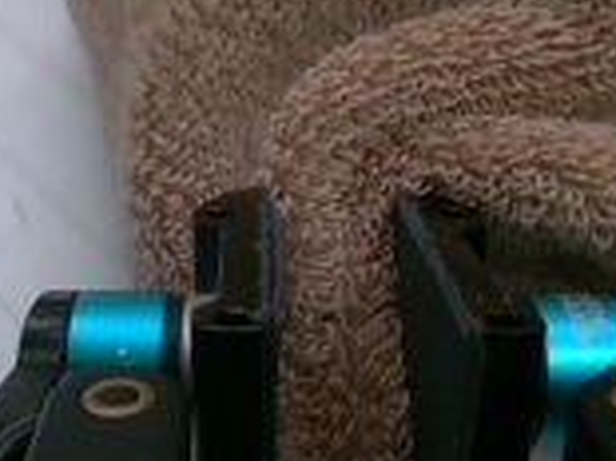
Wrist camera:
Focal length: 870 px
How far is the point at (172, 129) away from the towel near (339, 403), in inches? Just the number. 1.9
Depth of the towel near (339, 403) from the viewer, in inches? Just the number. 4.0
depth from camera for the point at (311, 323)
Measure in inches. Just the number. 4.1
